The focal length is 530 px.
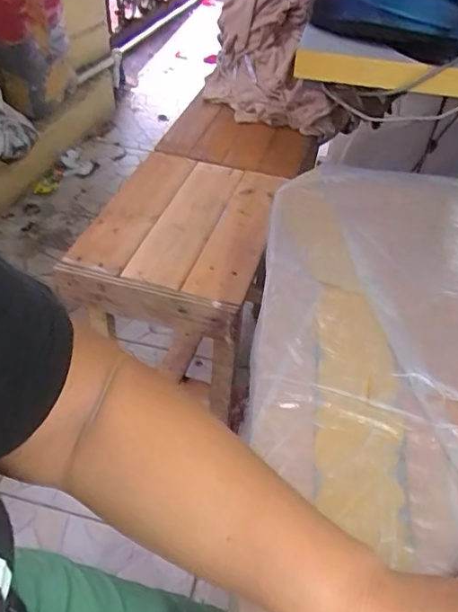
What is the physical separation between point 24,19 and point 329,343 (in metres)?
1.521

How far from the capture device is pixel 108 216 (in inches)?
36.22

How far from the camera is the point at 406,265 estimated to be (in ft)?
1.857

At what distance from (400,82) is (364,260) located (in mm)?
295

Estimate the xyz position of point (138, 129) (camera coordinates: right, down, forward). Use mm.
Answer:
(-334, -651, 1984)

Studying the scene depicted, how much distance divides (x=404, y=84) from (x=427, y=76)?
0.100ft

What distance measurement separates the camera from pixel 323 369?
45.2cm

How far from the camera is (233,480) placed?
0.273 meters

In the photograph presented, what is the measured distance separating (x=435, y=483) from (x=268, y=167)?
785 millimetres

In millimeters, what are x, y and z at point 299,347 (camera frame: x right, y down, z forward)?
(62, 36, 469)

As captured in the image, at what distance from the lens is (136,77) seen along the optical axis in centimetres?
233.4

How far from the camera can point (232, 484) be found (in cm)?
27.2

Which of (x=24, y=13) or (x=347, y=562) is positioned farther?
(x=24, y=13)

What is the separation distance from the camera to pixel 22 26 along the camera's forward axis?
1.544 m

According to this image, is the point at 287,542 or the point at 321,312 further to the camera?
the point at 321,312

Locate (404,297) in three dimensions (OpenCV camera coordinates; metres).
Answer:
(0.175, -0.008, 0.535)

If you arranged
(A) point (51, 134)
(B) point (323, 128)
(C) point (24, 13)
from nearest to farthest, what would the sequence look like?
(B) point (323, 128) → (C) point (24, 13) → (A) point (51, 134)

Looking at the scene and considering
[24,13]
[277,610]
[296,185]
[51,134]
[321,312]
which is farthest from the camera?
[51,134]

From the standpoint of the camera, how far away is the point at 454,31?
2.141 feet

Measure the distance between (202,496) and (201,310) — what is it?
0.534 meters

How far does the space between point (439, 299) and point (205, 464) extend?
0.352 m

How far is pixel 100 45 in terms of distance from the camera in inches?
81.00
